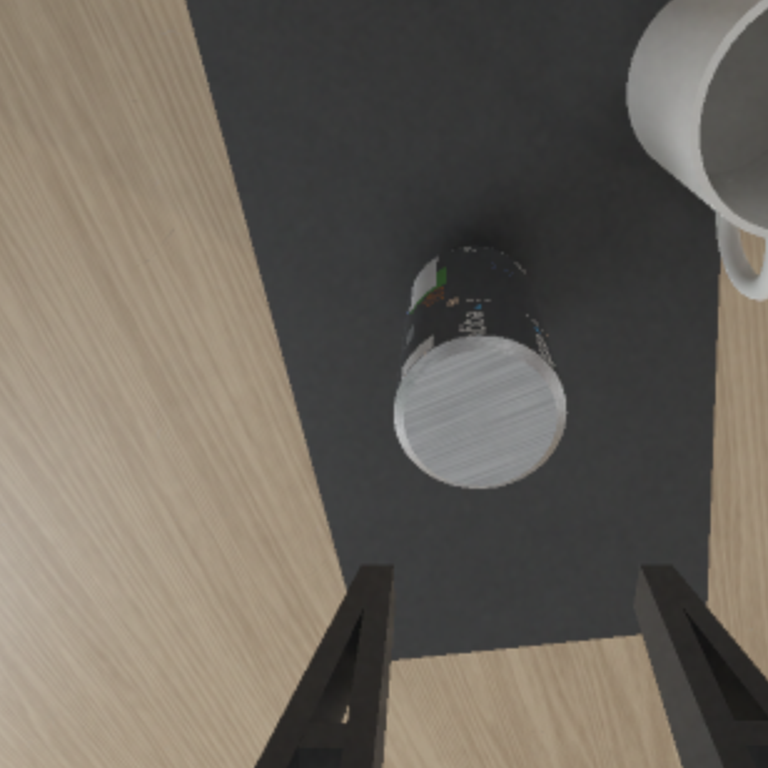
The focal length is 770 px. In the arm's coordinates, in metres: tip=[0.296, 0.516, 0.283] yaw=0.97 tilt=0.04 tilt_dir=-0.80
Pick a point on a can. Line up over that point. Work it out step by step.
Can: at (477, 372)
Spot straight below the gripper: (469, 164)
Offset right in the picture ~ 0.001 m
Offset up in the picture ~ -0.050 m
Picture right, in the arm's axes = (cos(yaw), sin(yaw)) = (cos(0.97), sin(0.97)) = (0.565, 0.825)
Picture up, in the arm's axes = (-sin(yaw), cos(yaw)) = (-0.825, 0.565)
Move = offset right * picture right + offset up * picture up = 0.001 * (0.565, 0.825) + (-0.050) * (-0.825, 0.565) = (0.042, -0.027) m
New position = tip + move = (0.296, 0.516) + (0.042, -0.027) = (0.338, 0.489) m
Distance to move = sqrt(0.042**2 + (-0.027)**2) = 0.050 m
Lined up already (within 0.02 m)? 0.050 >= 0.02, so no
